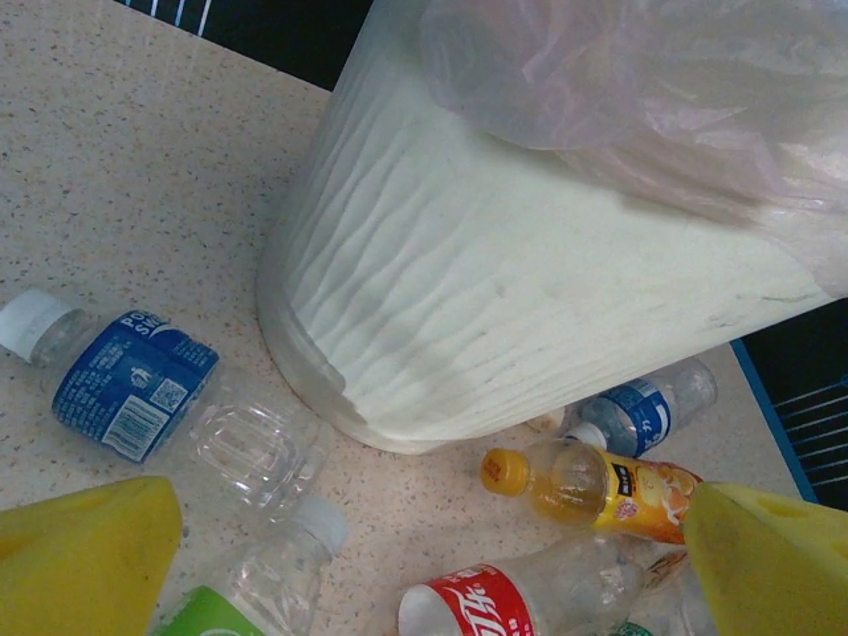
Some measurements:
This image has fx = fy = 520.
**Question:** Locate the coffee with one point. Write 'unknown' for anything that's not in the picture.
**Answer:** unknown

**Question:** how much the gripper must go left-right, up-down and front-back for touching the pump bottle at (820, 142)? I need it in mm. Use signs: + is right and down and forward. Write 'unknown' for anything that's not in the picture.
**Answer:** unknown

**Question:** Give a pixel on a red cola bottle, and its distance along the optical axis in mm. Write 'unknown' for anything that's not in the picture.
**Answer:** (517, 603), 274 mm

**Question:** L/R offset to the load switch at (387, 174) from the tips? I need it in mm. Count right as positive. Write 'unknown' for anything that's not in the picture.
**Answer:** unknown

